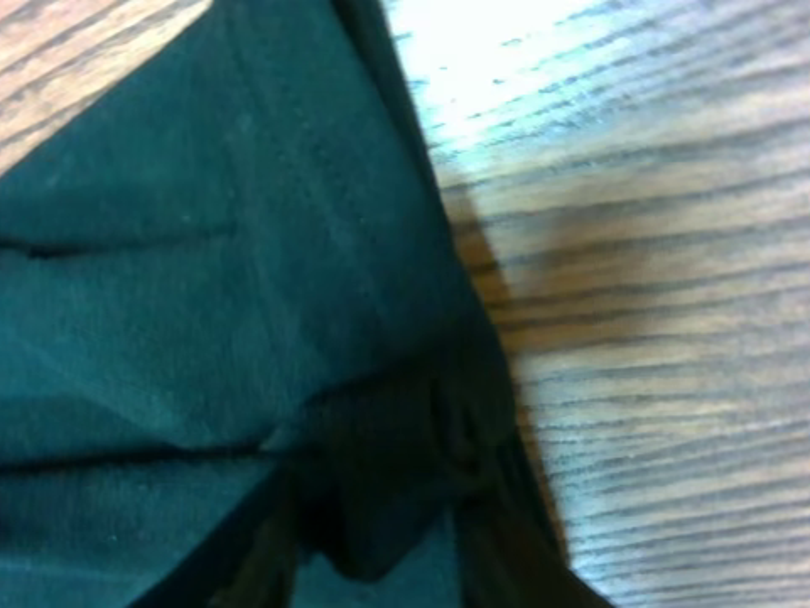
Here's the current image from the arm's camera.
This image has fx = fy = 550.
Query: What's the left-right separation from the fingertips to the black garment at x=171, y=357? I need it in centimeters. Round it. Leave out the unit. Use signs: + is right.
Result: -5
Query: Going 9 centimeters along the direction the fingers point: short of the black garment still?
Result: No
